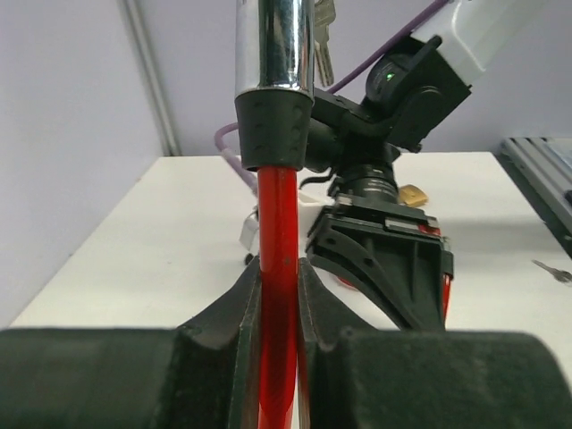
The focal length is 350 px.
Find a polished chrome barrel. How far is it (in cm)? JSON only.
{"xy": [274, 29], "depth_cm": 9.6}
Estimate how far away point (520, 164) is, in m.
0.641
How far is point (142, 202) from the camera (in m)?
0.630
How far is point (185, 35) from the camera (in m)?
0.671
